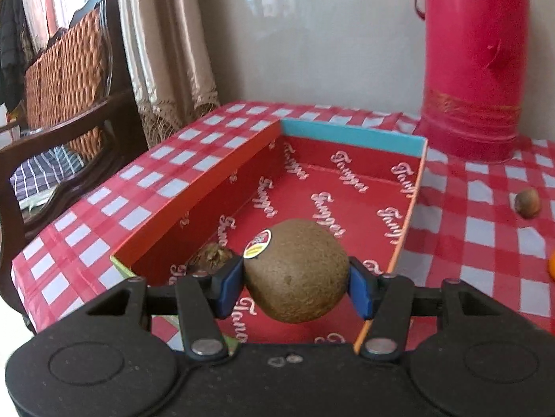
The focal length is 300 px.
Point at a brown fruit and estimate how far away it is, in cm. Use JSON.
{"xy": [297, 280], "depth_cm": 11.0}
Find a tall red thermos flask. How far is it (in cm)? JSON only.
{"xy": [475, 13], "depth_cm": 23.0}
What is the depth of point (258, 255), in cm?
12.0
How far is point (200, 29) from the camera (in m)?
0.545
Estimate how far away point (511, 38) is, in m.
0.223
